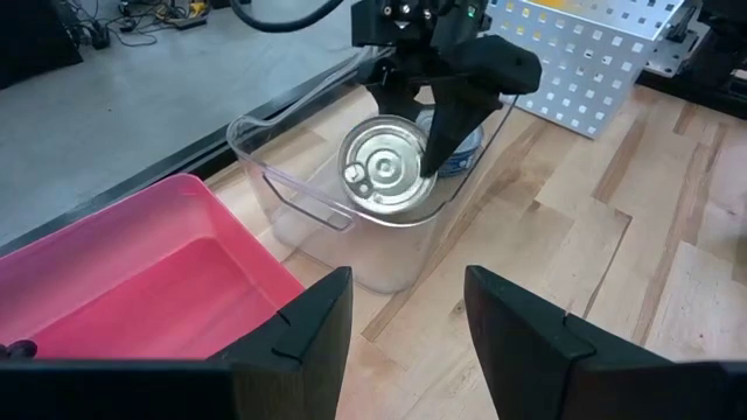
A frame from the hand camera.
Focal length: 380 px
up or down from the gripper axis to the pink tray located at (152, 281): Down.
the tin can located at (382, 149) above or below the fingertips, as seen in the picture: Above.
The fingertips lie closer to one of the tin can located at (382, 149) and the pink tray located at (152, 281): the tin can.
